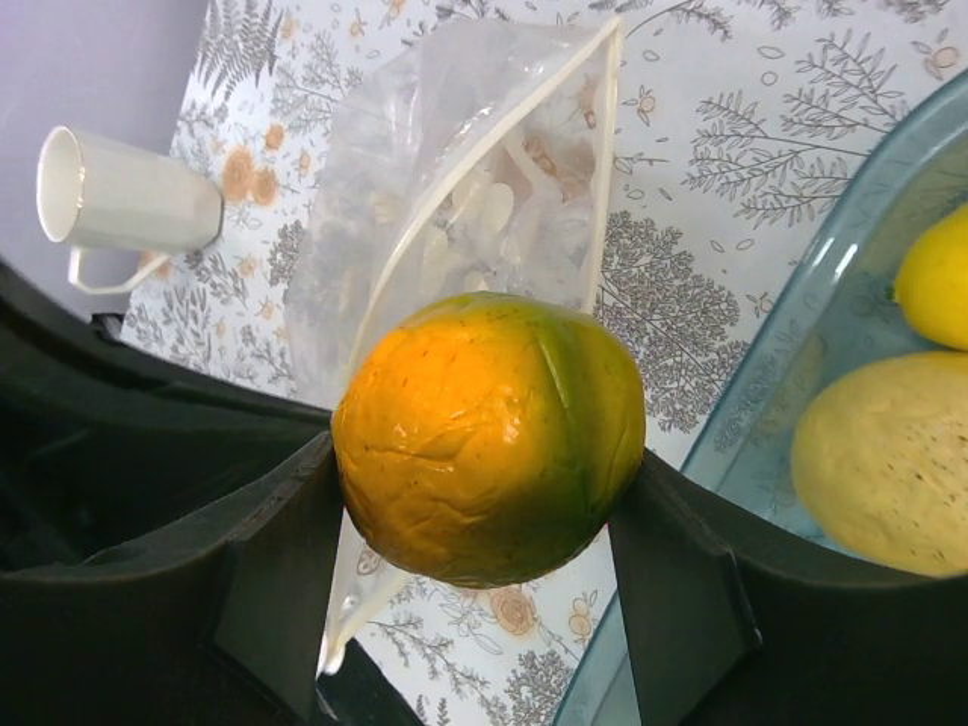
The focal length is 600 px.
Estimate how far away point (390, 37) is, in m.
0.389
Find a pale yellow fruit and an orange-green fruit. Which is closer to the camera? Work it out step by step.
Pale yellow fruit: at (882, 439), depth ≈ 18.0 cm
Orange-green fruit: at (489, 427), depth ≈ 9.9 cm
Depths: 9.9 < 18.0
Answer: orange-green fruit
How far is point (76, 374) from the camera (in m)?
0.136
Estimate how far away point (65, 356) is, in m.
0.140
